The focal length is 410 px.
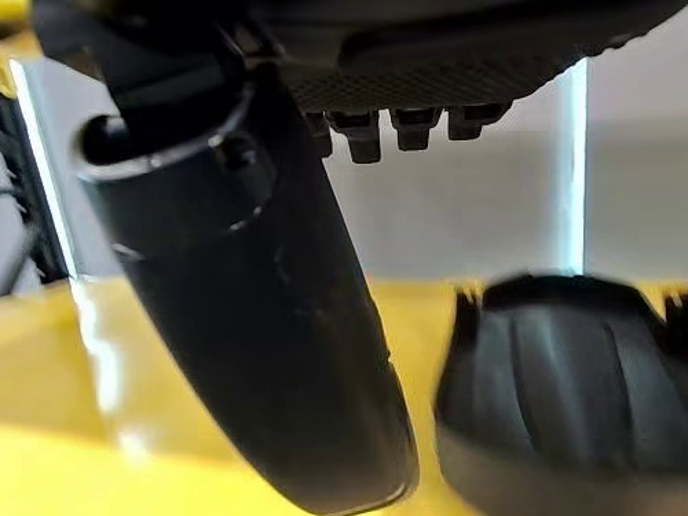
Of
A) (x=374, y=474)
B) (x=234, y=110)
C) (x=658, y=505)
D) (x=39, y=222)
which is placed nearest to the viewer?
(x=234, y=110)

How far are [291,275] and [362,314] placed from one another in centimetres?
1.7

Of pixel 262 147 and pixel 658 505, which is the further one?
pixel 658 505

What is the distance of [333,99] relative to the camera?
3.12 inches

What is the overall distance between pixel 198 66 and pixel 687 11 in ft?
2.206

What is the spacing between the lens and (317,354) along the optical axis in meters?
0.067

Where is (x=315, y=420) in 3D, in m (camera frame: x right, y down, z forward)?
(-0.005, 0.028, 0.073)

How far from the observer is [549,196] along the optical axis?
59.1 cm

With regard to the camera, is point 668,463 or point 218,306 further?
point 668,463

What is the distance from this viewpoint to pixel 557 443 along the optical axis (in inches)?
6.46

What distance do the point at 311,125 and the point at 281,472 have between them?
8.1 centimetres

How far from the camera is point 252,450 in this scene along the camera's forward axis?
75 mm

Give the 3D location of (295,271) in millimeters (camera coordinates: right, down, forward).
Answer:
(-7, 2, 61)

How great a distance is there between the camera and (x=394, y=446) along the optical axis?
0.272 ft

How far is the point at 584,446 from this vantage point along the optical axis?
16.2 centimetres

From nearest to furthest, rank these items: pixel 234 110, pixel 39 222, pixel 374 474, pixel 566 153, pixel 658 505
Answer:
pixel 234 110, pixel 374 474, pixel 658 505, pixel 566 153, pixel 39 222

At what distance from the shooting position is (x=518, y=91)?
0.075m

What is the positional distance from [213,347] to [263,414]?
0.016 metres

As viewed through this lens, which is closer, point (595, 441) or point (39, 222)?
point (595, 441)

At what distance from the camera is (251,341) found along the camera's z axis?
6.5 cm

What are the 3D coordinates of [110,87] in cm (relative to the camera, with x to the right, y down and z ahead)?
(-3.0, -2.2, 5.6)
